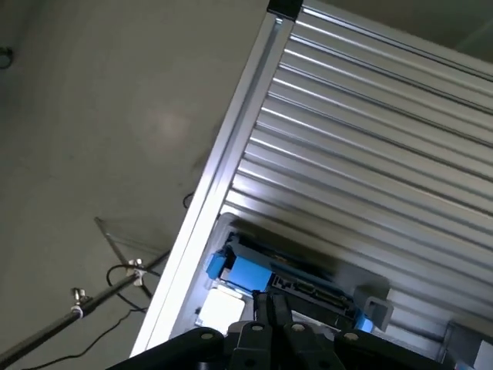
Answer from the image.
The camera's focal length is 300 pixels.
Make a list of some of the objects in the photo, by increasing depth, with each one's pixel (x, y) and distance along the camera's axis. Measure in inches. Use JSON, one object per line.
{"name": "blue and black device", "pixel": [245, 264], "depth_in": 8.1}
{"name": "black metal stand", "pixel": [87, 306], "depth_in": 21.6}
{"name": "black metal stand", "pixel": [99, 223], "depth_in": 46.9}

